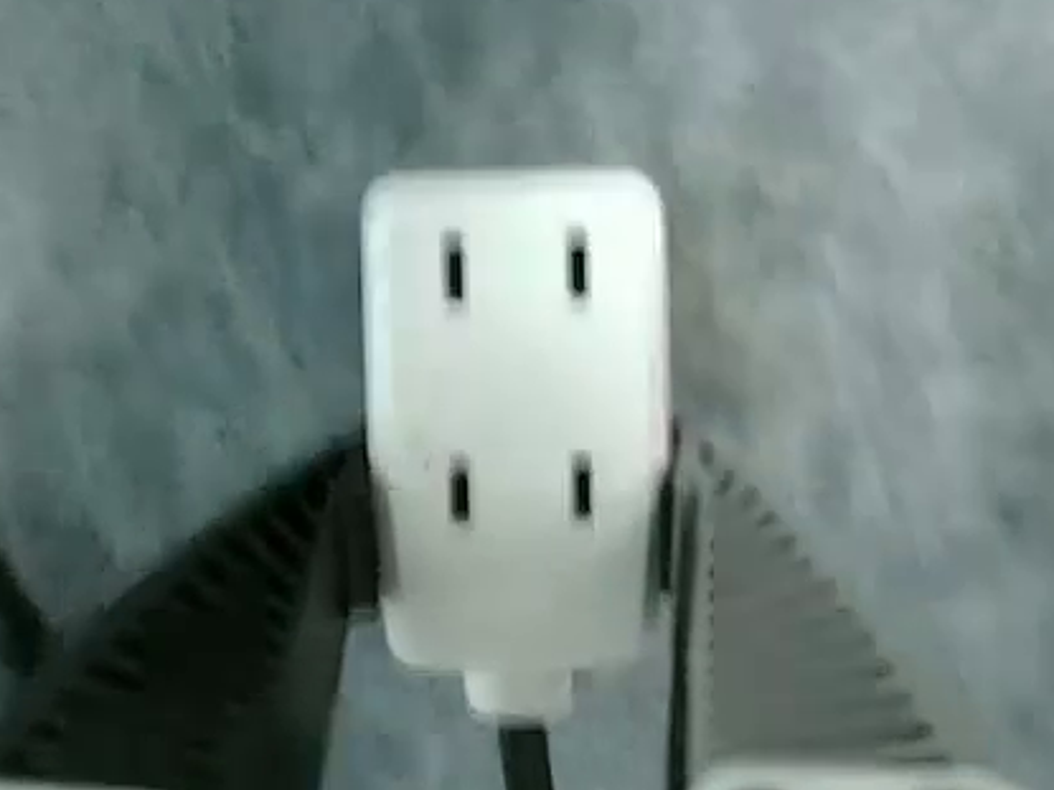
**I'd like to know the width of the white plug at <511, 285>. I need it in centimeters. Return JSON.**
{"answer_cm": 3.2}

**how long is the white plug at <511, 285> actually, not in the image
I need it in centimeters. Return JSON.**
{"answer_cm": 6.0}

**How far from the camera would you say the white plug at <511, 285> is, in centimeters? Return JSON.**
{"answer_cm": 11.7}

